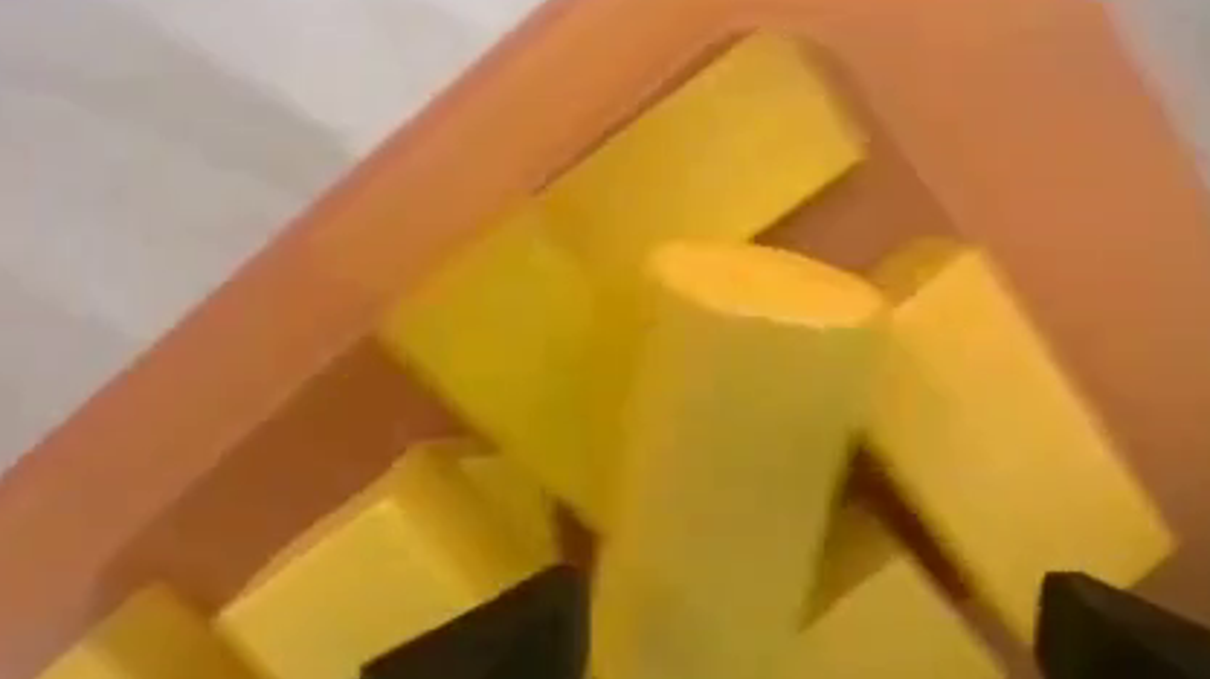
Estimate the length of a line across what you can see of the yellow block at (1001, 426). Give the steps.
True span ≈ 2.9 cm
Edge pixels: (903, 496), (1067, 381)
Span in the image = sqrt((1067 - 903)^2 + (496 - 381)^2) = 200 px
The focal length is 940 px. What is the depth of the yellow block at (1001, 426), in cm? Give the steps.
Distance from the camera = focal length * true span / span in the image = 940 * 2.9 / 200 = 13.6 cm
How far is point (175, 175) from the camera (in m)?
0.15
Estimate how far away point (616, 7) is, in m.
0.15
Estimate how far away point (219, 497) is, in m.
0.17
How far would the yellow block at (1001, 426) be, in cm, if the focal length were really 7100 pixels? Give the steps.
Distance from the camera = focal length * true span / span in the image = 7100 * 2.9 / 200 = 103.0 cm
